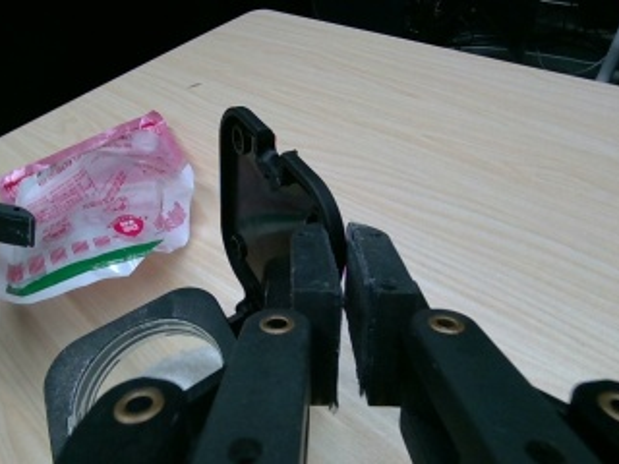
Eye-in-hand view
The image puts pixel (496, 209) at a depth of 31.1 cm.
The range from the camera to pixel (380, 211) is 32.0 cm.
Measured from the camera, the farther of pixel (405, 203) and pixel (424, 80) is pixel (424, 80).
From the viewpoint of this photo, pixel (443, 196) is 32.5 cm away.
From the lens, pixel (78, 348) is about 16.8 cm away.
